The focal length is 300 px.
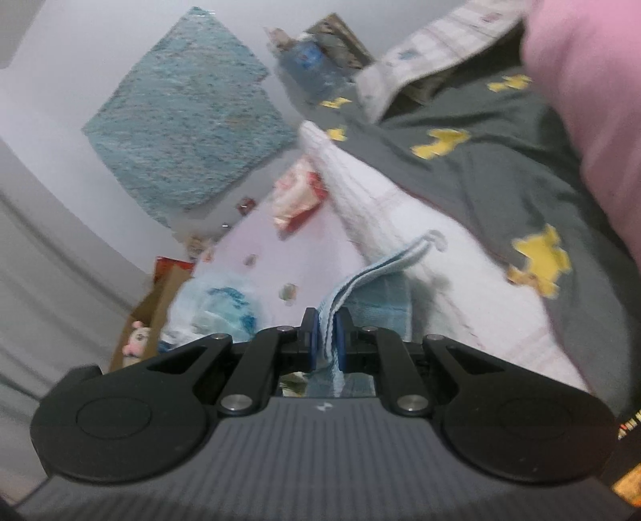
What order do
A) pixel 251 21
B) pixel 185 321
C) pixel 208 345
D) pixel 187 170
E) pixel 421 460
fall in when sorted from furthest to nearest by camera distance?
1. pixel 187 170
2. pixel 251 21
3. pixel 185 321
4. pixel 208 345
5. pixel 421 460

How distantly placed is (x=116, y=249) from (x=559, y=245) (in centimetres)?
244.5

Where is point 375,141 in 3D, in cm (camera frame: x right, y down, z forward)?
(8.2, -19.4, 47.7)

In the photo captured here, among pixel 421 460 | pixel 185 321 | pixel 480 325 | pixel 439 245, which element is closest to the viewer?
pixel 421 460

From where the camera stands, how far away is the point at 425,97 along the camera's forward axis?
490 mm

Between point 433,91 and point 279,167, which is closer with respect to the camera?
point 433,91

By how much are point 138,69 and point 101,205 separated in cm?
107.7

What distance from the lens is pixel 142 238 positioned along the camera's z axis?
210.2 centimetres

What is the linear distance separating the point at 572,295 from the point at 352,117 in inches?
21.56

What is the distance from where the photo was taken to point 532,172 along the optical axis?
25.3 centimetres

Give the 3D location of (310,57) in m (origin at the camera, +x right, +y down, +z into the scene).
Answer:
(-0.096, -1.180, 1.501)

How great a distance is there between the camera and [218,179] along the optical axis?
1.991 m

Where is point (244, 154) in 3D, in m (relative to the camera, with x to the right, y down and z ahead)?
(-0.569, -0.694, 1.923)

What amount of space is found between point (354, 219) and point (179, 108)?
1872mm

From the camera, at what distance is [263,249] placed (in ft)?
2.020

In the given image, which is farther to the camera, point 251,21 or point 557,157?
point 251,21

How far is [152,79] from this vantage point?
149.2 centimetres

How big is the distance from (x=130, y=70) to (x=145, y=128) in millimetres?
460

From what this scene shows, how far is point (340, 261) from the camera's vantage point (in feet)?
1.345

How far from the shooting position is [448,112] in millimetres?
424

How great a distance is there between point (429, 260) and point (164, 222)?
91.56 inches

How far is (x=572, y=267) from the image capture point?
0.181m

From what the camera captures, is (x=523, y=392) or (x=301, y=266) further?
(x=301, y=266)
